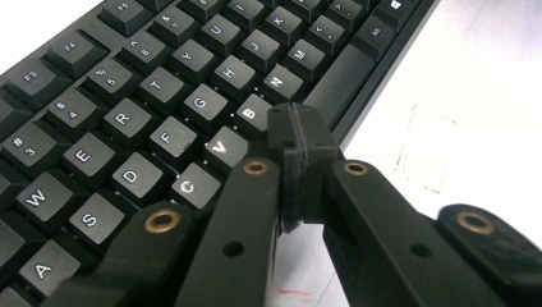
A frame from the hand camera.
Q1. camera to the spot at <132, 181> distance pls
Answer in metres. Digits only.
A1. 0.098

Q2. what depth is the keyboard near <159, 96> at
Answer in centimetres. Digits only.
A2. 11.1

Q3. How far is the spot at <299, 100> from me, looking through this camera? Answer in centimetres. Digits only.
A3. 12.3

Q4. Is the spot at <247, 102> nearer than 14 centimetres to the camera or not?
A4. Yes

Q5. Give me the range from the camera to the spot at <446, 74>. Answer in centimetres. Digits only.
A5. 15.5

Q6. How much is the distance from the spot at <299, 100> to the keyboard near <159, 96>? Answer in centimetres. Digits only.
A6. 5.9

